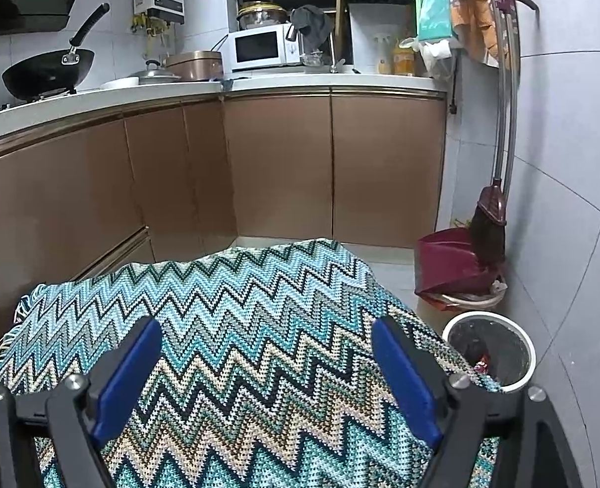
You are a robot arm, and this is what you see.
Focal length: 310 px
[INFO] estimated 3D distance, the spot at pixel (x=520, y=159) to the spot at pixel (x=391, y=54): 0.99m.
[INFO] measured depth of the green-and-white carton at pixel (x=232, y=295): Green-and-white carton not found.
[INFO] sensor-to-bin at pixel (x=490, y=316) distance: 0.64m.
[INFO] deeper object, the spot at pixel (x=177, y=164) vs the spot at pixel (x=352, y=17): The spot at pixel (x=352, y=17).
[INFO] teal zigzag cloth (x, y): (x=262, y=298)
